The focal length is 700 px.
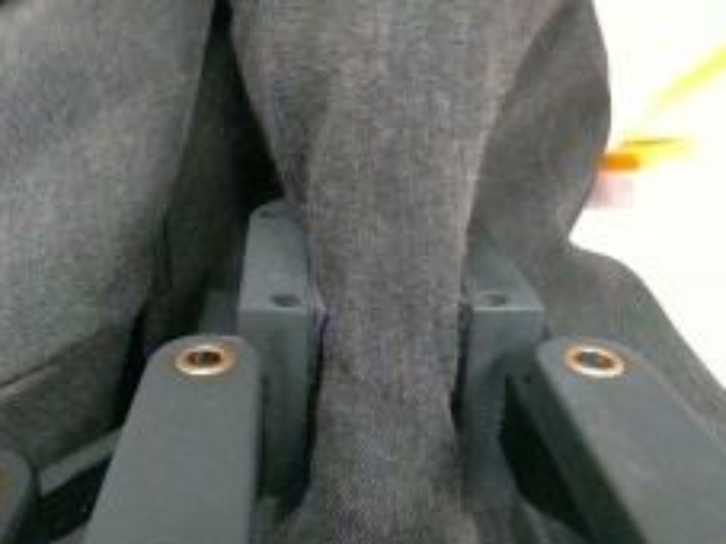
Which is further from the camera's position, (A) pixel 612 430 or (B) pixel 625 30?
(B) pixel 625 30

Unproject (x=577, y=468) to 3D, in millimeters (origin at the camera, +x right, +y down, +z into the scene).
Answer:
(19, 18, 65)

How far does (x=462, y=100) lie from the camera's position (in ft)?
0.273

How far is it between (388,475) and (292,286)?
0.025 m

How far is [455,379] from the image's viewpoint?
0.089 m

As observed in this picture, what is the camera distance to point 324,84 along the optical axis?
8.6 centimetres

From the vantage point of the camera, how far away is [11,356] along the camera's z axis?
82mm

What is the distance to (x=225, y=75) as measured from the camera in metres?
0.106

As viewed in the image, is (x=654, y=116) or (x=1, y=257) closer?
(x=1, y=257)

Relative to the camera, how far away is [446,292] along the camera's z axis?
8.2 centimetres

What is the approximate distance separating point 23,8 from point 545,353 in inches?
3.19

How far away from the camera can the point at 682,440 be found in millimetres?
65

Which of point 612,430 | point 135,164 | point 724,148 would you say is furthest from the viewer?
point 724,148

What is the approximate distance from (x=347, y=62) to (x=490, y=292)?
0.033 meters

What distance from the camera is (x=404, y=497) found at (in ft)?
0.261

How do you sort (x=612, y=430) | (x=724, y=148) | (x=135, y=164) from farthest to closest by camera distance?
(x=724, y=148), (x=135, y=164), (x=612, y=430)

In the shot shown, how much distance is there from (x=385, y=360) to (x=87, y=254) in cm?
4.0

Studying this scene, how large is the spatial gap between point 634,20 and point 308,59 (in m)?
0.196

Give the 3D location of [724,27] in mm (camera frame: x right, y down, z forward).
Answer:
(125, -85, 248)

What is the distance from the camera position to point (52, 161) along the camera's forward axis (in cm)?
8.8

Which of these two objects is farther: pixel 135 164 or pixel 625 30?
pixel 625 30

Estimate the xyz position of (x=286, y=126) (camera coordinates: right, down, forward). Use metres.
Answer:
(-0.010, -0.019, 0.092)
